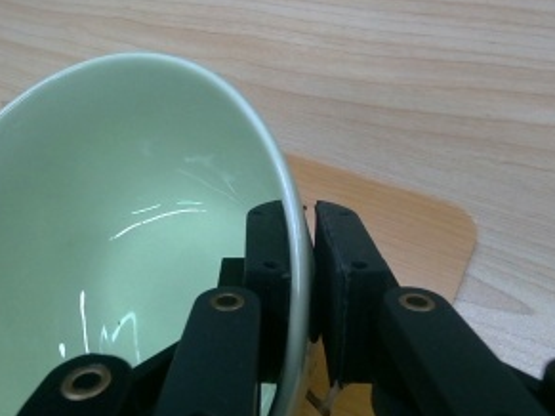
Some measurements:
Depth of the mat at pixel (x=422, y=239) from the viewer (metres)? ~0.165 m
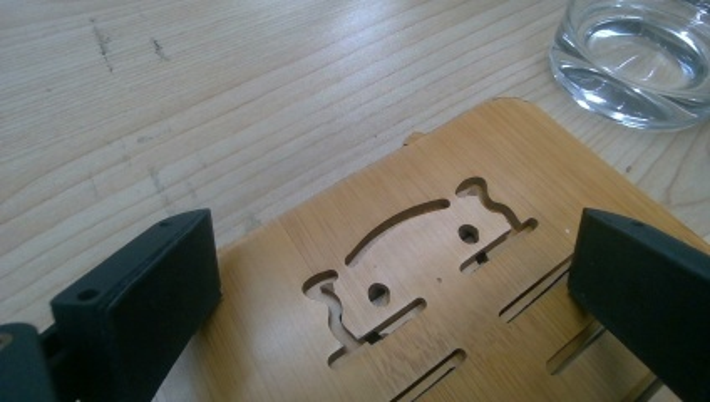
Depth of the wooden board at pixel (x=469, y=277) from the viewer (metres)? ~0.099 m
